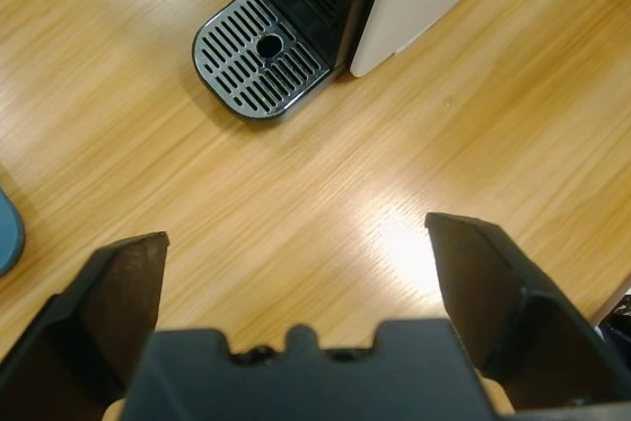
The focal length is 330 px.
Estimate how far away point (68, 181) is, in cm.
25.0
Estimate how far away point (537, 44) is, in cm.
28.2
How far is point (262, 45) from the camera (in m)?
0.24
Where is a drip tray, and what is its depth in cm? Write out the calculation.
Pixel: (253, 60)
Opposite edges: (214, 16), (293, 103)
Size in the image = sqrt((293 - 214)^2 + (103 - 16)^2) = 118 px
Actual size ≈ 8.4 cm
Distance from the camera = focal length * actual size / size in the image = 330 * 8.4 / 118 = 23.5 cm
